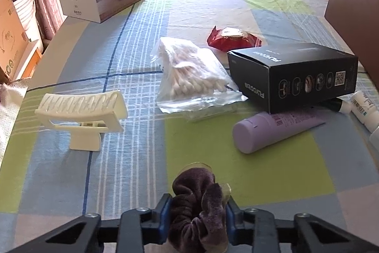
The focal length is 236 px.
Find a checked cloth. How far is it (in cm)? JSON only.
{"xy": [77, 182], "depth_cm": 19.2}
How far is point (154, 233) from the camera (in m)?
0.100
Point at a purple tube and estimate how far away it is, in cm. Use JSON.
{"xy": [269, 131], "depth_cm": 19.6}
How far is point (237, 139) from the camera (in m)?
0.203
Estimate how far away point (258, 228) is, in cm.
8.7
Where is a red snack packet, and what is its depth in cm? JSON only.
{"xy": [232, 38], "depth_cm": 27.6}
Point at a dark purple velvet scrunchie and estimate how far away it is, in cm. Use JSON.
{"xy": [197, 213], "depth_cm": 13.9}
